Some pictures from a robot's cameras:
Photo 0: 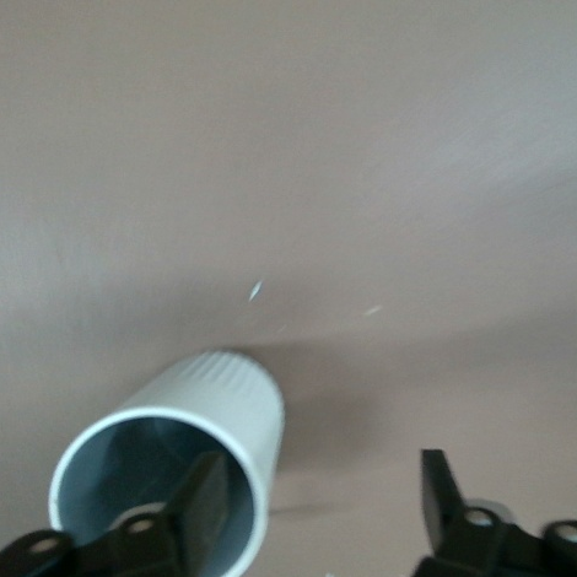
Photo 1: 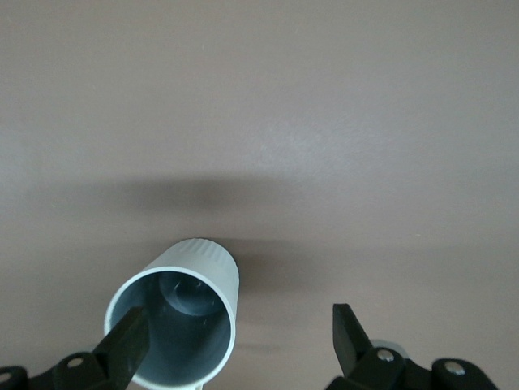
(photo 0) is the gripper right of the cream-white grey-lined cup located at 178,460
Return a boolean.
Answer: true
